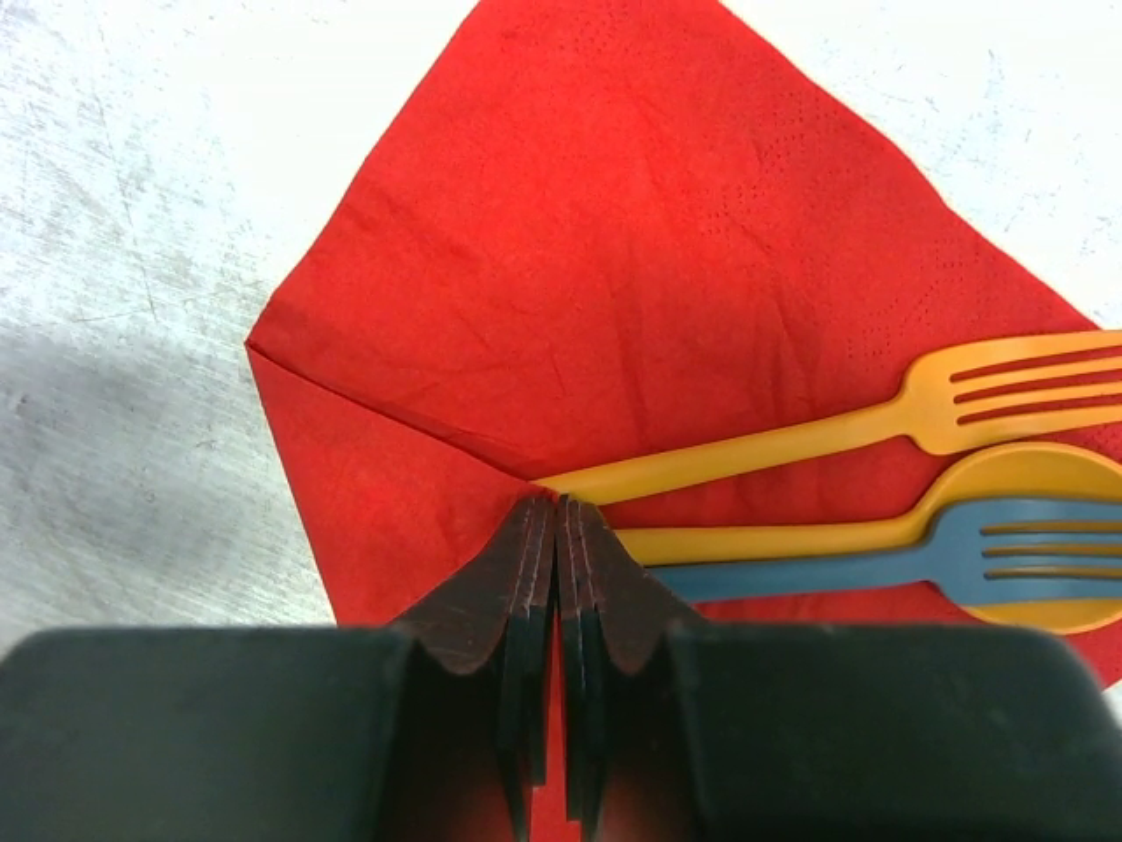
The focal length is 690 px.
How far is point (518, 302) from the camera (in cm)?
15.1
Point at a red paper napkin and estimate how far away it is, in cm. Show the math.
Position in the image: (617, 241)
Endpoints: (259, 384), (869, 128)
Apparent size = sqrt((869 - 259)**2 + (384 - 128)**2) = 662 px
Physical size ~ 14.4 cm
Depth = focal length * physical size / apparent size = 690 * 14.4 / 662 = 15.0 cm
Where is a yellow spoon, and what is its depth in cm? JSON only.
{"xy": [1035, 469], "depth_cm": 14.5}
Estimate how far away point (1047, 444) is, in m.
0.144
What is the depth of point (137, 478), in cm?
16.4
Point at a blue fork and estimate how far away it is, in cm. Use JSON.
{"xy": [1000, 551], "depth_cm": 14.9}
